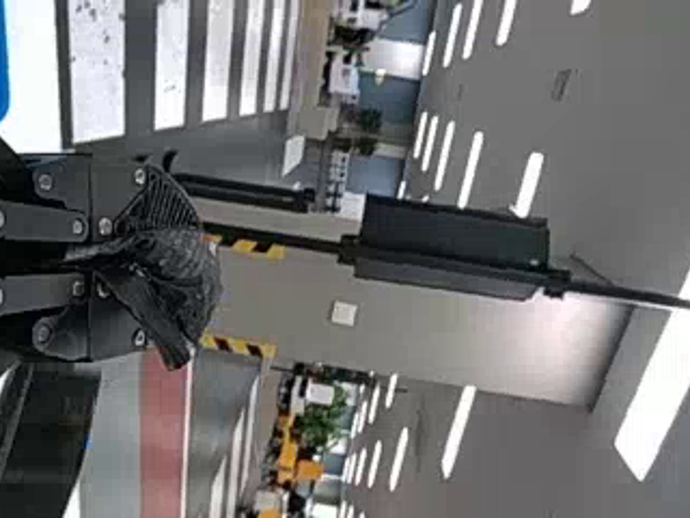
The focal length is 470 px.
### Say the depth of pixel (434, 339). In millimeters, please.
2608

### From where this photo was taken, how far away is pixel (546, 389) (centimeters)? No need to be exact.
267

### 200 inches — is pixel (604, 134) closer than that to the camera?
yes

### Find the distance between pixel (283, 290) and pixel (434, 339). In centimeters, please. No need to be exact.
88

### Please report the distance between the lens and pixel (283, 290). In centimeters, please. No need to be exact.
255

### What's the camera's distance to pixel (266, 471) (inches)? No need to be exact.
353

